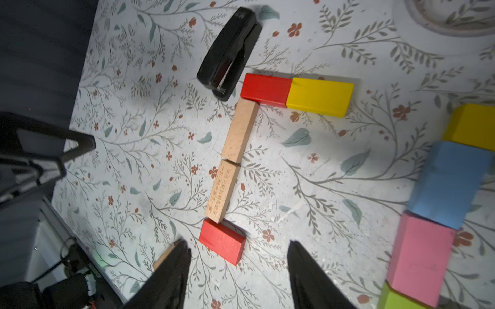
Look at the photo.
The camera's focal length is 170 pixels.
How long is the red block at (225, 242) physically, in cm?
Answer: Approximately 6.2 centimeters.
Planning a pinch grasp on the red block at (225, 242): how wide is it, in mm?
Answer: 34 millimeters or so.
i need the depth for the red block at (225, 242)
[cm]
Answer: Somewhere near 21.9 centimeters.
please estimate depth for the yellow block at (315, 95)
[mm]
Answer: Somewhere near 185 millimeters.
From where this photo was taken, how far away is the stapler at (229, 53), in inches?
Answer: Roughly 8.1 inches from the viewpoint.
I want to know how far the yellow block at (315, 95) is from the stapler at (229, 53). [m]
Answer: Roughly 0.109 meters in a straight line.
